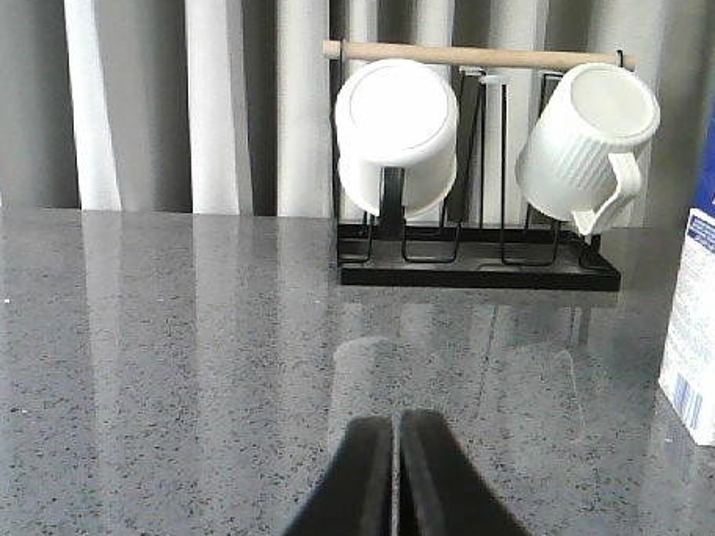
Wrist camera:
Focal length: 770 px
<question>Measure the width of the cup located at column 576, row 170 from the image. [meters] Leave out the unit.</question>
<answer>0.082</answer>
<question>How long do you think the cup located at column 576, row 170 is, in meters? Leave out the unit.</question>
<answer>0.118</answer>
